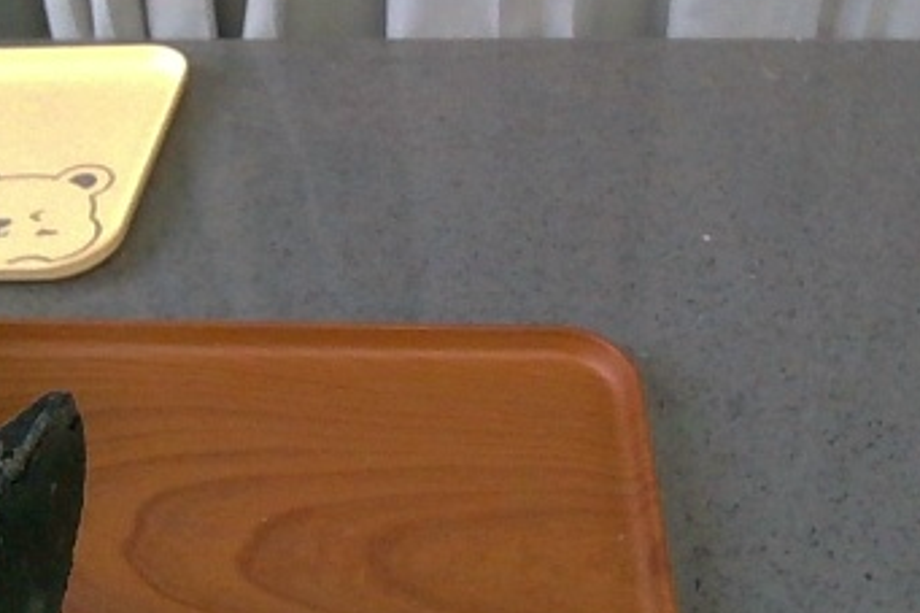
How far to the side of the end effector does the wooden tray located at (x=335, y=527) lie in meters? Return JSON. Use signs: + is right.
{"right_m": -0.046}
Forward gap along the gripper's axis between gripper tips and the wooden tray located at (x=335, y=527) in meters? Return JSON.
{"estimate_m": 0.194}
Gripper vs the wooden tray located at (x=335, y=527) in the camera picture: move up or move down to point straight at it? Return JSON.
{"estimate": "down"}
